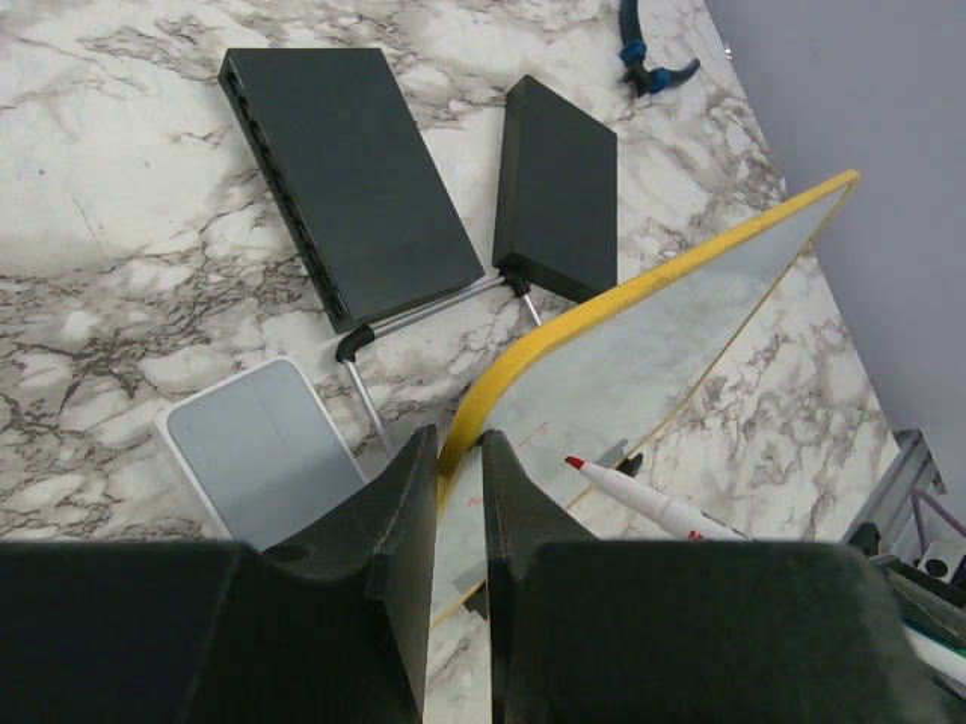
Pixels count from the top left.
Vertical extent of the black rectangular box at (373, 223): 24 millimetres.
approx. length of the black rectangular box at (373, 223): 160 millimetres.
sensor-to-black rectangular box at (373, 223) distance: 336 millimetres.
